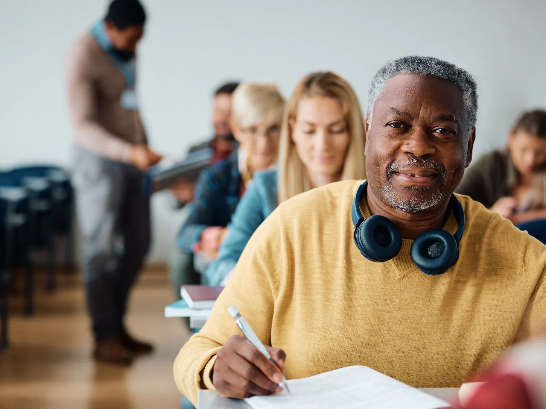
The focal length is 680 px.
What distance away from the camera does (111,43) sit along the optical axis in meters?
3.68

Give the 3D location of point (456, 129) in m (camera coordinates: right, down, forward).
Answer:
(0.31, -0.13, 1.17)

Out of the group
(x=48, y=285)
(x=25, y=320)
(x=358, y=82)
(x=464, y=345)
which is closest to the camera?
(x=464, y=345)

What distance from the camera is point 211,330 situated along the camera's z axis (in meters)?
1.15

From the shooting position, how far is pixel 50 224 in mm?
5560

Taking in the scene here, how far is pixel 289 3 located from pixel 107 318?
4133 mm

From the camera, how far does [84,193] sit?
369 cm

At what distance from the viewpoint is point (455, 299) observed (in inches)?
45.1

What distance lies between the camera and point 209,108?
672 cm

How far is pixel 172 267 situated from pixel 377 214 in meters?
2.10

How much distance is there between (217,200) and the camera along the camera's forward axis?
2.73 metres

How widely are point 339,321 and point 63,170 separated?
19.7 ft

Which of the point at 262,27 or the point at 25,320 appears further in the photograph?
the point at 262,27

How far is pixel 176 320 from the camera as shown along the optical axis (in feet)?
15.2

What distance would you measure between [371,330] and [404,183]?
254 mm

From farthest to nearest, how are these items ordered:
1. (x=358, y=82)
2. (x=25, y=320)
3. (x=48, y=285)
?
1. (x=358, y=82)
2. (x=48, y=285)
3. (x=25, y=320)

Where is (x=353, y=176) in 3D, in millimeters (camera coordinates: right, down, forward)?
(234, -80, 1997)

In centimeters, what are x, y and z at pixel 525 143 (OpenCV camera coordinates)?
(119, -29, 327)

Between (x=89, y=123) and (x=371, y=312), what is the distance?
2.79 metres

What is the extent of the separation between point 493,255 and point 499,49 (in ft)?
20.2

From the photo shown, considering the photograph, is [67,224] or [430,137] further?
[67,224]

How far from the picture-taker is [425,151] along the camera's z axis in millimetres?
1163
